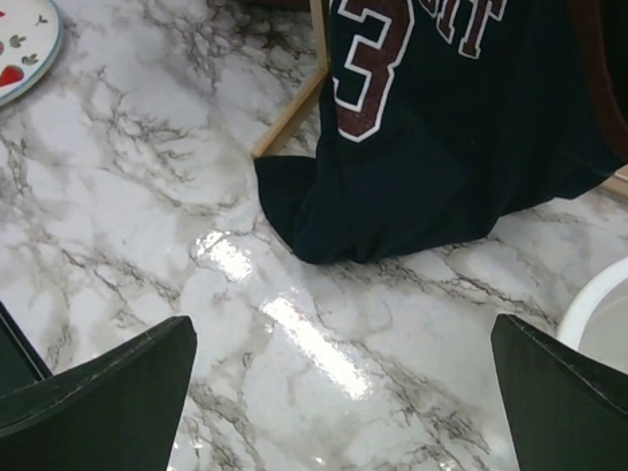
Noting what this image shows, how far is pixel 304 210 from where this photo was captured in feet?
1.446

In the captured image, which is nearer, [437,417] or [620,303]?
[620,303]

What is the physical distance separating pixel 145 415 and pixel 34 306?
423 millimetres

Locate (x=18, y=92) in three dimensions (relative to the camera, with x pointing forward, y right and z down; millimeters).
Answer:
(594, -313, -152)

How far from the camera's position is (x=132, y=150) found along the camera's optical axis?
558 millimetres

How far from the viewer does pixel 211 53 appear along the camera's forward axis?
614 mm

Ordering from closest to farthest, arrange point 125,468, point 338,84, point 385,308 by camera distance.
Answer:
point 125,468 → point 338,84 → point 385,308

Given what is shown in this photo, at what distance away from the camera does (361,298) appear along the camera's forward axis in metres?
0.452

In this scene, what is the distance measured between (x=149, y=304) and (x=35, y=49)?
1.167 feet

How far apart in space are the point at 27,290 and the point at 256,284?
0.677ft

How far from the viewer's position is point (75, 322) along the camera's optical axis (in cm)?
47.2

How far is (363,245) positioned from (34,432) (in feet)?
1.150

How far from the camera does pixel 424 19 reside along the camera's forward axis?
1.162 ft

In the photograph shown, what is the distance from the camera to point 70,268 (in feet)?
1.635

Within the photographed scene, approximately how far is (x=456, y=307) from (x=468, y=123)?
15.4cm

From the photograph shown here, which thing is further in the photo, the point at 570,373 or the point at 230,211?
the point at 230,211

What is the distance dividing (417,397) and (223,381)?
6.16 inches

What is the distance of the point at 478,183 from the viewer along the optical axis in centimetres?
40.6

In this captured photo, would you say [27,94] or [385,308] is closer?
[385,308]

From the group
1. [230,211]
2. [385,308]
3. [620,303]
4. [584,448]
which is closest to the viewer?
[584,448]

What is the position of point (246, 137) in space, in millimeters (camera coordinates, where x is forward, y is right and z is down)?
(550, -67, -99)

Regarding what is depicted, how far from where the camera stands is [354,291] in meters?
0.456

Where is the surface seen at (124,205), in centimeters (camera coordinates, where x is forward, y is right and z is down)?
(52.6, -18.1, -2.9)
